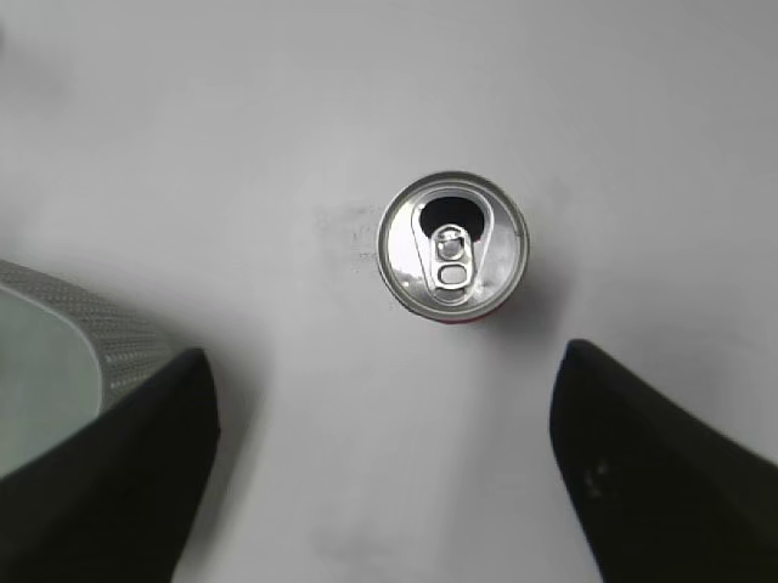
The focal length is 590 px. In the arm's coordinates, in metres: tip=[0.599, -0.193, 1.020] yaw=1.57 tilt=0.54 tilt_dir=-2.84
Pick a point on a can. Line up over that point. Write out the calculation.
Can: at (452, 231)
Going straight down, the gripper lands at: (448, 343)
Error right in the image ≈ 0.010 m
Error up in the image ≈ 0.046 m
Image right, in the arm's axes = (cos(yaw), sin(yaw)) = (cos(1.57), sin(1.57)) = (0.001, 1.000)
Image up, in the arm's axes = (-sin(yaw), cos(yaw)) = (-1.000, 0.001)
Move = error right × image right + error up × image up = 0.010 × (0.001, 1.000) + 0.046 × (-1.000, 0.001) = (-0.046, 0.010) m
New position = tip + move = (0.599, -0.193) + (-0.046, 0.010) = (0.553, -0.183) m
Distance to move = √((-0.046)² + 0.010²) = 0.047 m
Lined up before the move (within 0.02 m)? 0.047 ≥ 0.02, so no
